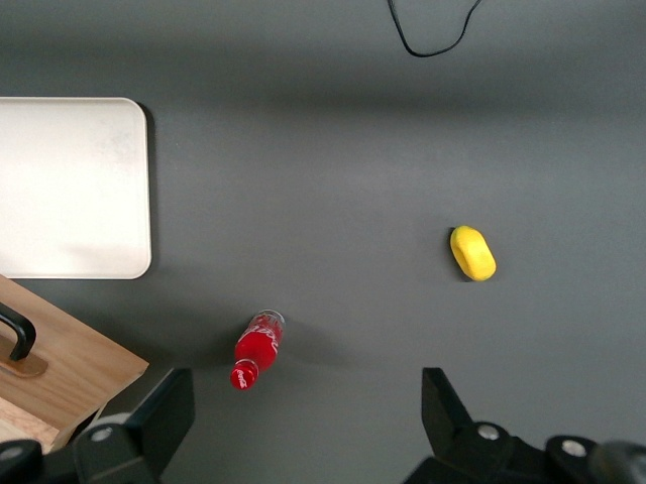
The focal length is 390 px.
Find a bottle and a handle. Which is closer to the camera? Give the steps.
Bottle: pixel (256, 347), depth ≈ 47.3 cm
Handle: pixel (26, 334), depth ≈ 32.9 cm
Compare the depths: 32.9 < 47.3
Answer: handle
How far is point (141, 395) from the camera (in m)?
0.618
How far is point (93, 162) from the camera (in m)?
0.581
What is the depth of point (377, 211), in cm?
59.3
